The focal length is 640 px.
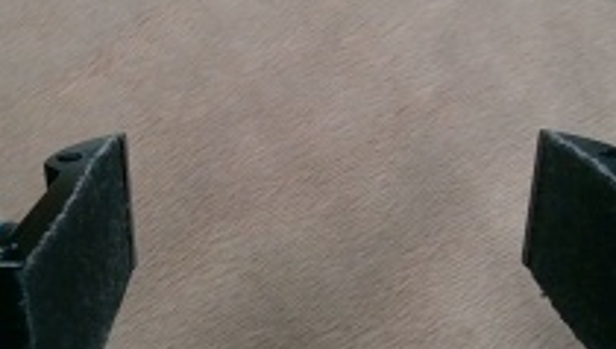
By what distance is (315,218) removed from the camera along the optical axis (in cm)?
20.7

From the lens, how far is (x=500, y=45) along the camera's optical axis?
252 millimetres

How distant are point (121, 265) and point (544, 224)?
6.7 cm

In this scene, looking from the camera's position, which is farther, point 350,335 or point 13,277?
point 350,335

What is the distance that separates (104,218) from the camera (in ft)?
0.30

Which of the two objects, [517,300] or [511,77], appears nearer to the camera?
[517,300]

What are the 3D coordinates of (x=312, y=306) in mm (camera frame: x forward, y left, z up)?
(191, -1, -39)

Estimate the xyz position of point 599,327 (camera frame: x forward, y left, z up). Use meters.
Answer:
(0.089, -0.039, -0.020)

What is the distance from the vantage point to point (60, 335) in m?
0.07

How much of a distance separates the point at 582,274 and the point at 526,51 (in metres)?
0.18

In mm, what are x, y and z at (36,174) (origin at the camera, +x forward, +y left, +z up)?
(216, 95, 0)

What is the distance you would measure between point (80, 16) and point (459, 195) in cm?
16.6

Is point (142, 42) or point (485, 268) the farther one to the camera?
point (142, 42)

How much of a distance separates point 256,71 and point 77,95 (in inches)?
2.67

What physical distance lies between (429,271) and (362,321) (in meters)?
0.03

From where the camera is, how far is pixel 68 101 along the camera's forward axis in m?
0.23

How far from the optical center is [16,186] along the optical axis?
8.43 inches

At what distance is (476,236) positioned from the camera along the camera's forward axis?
20.6cm

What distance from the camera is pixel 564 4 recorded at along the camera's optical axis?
264 mm

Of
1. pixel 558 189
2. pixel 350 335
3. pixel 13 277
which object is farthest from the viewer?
pixel 350 335

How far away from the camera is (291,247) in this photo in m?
0.20

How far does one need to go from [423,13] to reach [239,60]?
0.08 meters

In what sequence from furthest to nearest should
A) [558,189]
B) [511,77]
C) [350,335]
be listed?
[511,77] → [350,335] → [558,189]
